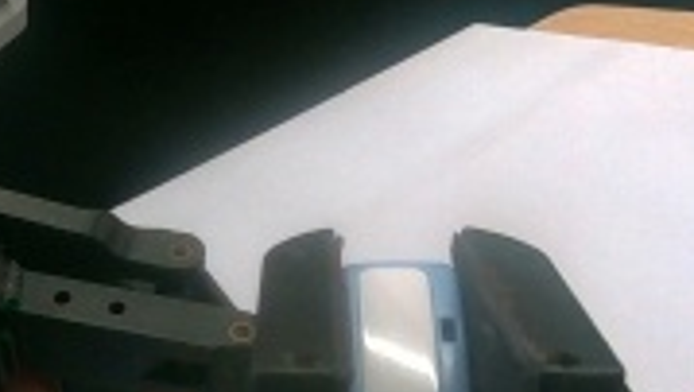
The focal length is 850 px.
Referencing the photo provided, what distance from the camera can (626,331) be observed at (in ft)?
0.949

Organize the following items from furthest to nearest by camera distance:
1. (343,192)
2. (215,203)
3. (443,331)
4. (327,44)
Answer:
(327,44) > (215,203) > (343,192) > (443,331)

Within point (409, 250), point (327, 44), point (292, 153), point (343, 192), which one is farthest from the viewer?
point (327, 44)

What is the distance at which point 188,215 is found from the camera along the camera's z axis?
1.562 ft

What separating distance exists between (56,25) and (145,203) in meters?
0.325

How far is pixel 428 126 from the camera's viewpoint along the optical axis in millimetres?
492

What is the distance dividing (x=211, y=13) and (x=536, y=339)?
0.811 m

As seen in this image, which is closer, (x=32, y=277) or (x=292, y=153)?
(x=32, y=277)

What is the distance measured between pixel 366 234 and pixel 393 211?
22 mm

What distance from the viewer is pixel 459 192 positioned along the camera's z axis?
0.414m

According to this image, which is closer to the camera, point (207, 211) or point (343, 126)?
point (207, 211)

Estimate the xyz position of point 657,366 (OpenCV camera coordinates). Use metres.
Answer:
(0.100, 0.055, 0.270)

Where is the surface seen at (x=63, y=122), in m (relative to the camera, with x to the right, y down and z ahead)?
(-0.260, -0.067, 0.772)

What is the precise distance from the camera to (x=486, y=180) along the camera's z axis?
41.6 centimetres

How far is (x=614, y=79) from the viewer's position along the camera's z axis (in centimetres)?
47.7

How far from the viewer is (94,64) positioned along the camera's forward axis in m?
0.784

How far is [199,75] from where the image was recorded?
85.0 cm

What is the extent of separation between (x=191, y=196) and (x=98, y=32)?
0.351 m

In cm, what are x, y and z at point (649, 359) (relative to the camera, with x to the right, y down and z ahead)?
(9.9, 5.3, 27.5)

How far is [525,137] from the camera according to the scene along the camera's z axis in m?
0.444

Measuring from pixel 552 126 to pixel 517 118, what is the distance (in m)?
0.026

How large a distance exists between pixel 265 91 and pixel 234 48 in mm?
56

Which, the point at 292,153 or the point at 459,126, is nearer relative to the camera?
the point at 459,126
